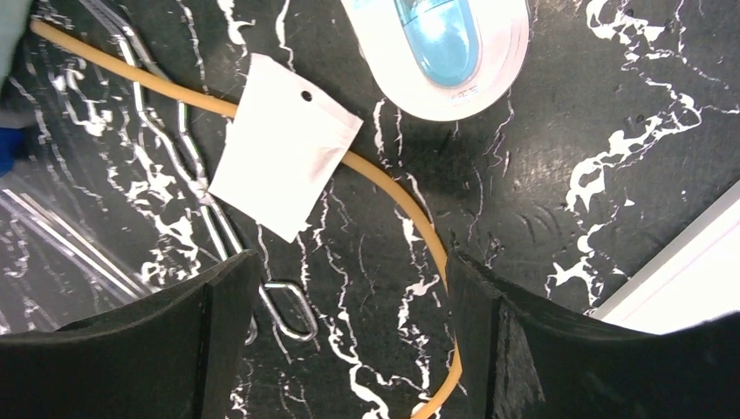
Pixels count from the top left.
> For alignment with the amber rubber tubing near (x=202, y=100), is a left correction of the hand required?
Yes
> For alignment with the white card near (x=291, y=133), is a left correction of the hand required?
Yes
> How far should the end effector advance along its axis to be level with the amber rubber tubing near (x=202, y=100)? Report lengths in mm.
Around 92 mm
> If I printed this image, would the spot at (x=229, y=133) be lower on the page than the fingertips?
No
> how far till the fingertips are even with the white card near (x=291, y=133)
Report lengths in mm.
Around 74 mm
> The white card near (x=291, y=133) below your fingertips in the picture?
No
